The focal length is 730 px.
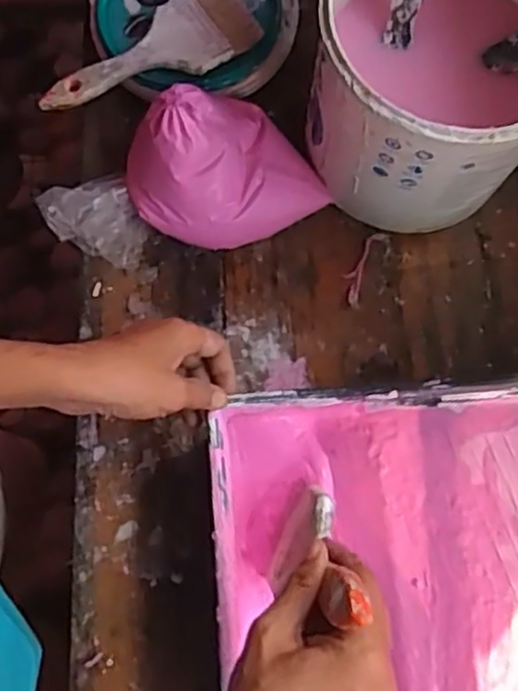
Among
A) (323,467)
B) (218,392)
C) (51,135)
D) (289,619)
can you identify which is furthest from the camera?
(51,135)

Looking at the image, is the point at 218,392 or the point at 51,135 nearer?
the point at 218,392

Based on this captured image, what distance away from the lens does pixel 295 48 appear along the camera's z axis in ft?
2.032

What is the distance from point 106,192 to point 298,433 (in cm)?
24.6

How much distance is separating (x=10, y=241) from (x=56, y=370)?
1.091m

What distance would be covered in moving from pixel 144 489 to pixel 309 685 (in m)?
0.238

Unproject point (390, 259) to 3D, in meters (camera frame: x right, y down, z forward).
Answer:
(0.108, -0.071, 0.601)

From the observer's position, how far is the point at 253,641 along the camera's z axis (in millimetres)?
384

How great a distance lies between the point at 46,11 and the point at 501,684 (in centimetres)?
141.3

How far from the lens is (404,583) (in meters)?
0.517

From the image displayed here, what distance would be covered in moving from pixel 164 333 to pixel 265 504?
16.8 cm

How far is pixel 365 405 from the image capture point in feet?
1.787

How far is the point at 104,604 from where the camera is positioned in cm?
55.1

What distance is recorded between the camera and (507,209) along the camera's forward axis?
0.609m

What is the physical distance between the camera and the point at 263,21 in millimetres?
606

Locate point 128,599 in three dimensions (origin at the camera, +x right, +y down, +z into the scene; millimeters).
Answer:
(-96, 184, 551)

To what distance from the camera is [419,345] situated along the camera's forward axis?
0.591 metres

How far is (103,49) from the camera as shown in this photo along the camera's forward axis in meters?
0.618

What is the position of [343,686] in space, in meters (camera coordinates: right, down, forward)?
(0.039, 0.159, 0.362)

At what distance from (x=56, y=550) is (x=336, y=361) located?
813 mm

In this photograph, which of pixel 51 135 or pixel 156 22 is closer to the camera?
pixel 156 22

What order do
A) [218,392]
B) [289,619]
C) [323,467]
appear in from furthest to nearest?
[323,467], [218,392], [289,619]

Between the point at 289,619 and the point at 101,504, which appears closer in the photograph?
the point at 289,619
